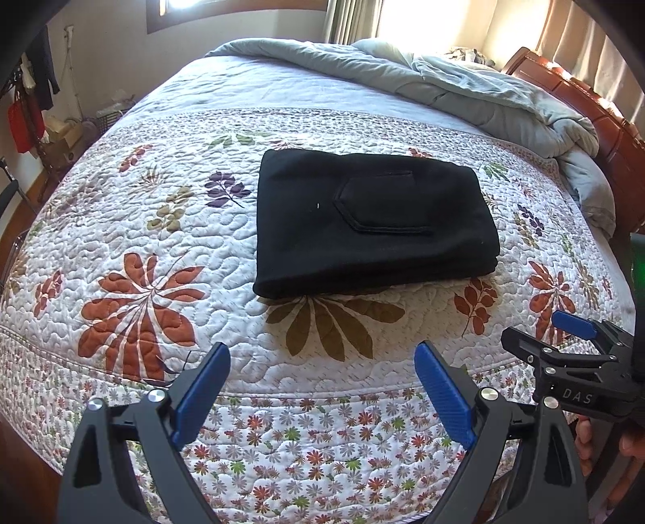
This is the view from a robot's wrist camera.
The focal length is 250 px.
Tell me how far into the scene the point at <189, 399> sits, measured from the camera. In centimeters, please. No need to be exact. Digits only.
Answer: 7
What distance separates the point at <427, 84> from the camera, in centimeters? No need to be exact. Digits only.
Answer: 63
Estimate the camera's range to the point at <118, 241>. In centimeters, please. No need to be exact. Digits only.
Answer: 25
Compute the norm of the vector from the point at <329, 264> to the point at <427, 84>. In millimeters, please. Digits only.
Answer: 875
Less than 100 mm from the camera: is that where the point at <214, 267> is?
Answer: Nope.
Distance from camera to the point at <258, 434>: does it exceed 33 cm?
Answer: Nope.
